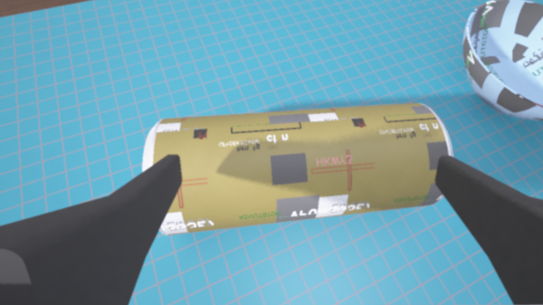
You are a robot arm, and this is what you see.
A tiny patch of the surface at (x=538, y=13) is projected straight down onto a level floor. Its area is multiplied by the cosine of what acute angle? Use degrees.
72 degrees.
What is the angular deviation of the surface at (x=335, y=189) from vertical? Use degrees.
40 degrees.
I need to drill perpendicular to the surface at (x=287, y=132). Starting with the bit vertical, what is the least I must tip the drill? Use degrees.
8 degrees.
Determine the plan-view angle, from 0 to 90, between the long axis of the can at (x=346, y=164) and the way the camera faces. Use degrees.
79 degrees.
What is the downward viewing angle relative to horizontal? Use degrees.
64 degrees.
